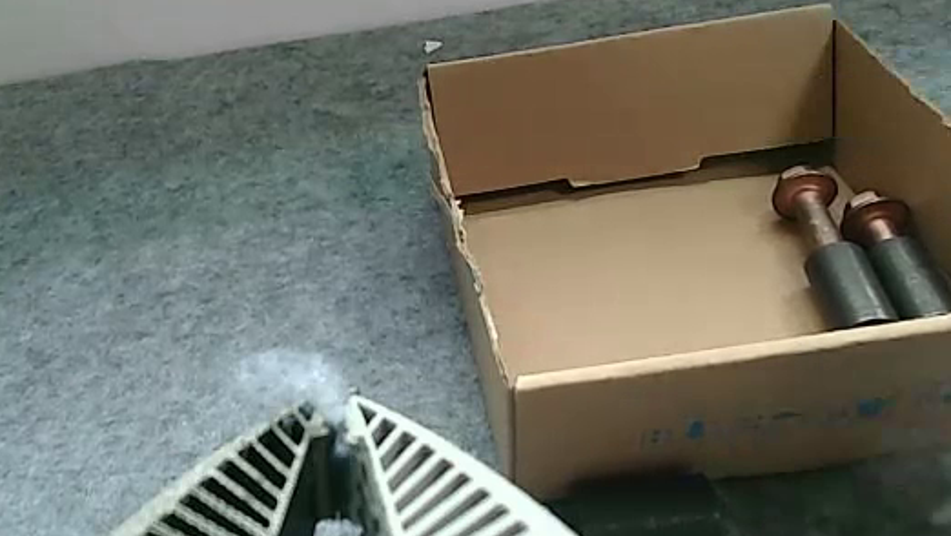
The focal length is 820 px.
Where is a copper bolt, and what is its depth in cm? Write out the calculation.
Position in the image: (873, 217)
Edges: (866, 247), (883, 197)
Size in the image = sqrt((883 - 866)^2 + (247 - 197)^2) = 53 px
True size ≈ 1.8 cm
Distance = focal length * true size / size in the image = 820 * 1.8 / 53 = 27.8 cm
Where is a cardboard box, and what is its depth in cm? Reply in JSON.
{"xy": [651, 336], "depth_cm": 26.2}
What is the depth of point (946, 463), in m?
0.22
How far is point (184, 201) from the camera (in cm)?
34.8
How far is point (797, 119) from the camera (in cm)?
30.8
